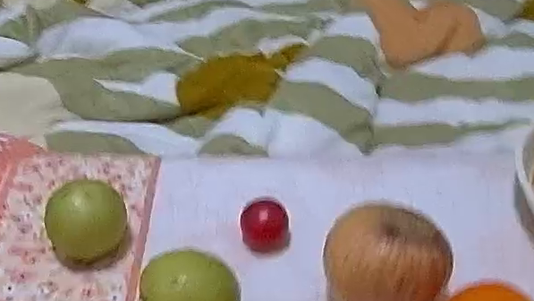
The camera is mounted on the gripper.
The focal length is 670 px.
In reality, the green fruit at [87, 219] is 5.2 cm wide.
Relative to the camera, the green fruit at [87, 219] sits at a depth of 39.6 cm.
